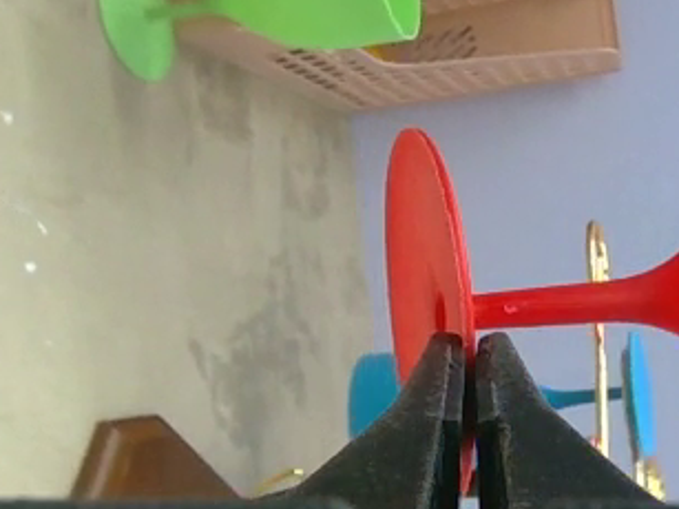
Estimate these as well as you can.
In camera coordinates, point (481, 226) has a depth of 33.0 inches.
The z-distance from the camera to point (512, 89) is 32.5 inches.
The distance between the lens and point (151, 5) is 22.0 inches.
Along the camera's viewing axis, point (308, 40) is 19.6 inches out.
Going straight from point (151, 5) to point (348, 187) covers 13.1 inches.
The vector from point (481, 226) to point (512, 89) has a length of 5.3 inches.
